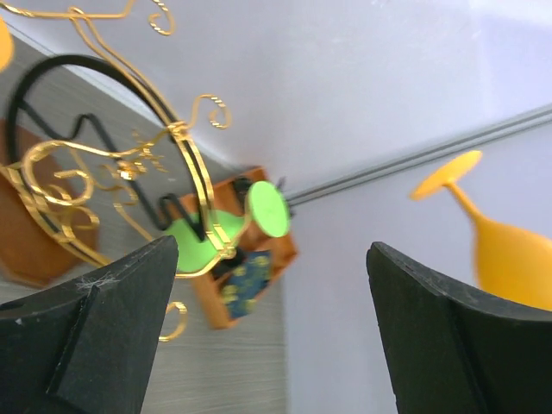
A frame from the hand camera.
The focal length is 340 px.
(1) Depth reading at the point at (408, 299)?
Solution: Approximately 10.4 cm
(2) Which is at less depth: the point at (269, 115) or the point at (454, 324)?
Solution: The point at (454, 324)
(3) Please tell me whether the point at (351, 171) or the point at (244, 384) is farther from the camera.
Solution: The point at (351, 171)
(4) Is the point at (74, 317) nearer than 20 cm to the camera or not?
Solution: Yes
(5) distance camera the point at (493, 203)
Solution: Approximately 73.8 cm
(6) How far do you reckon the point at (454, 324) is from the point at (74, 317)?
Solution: Approximately 8.6 cm
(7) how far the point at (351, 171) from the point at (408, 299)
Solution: Approximately 84.7 cm
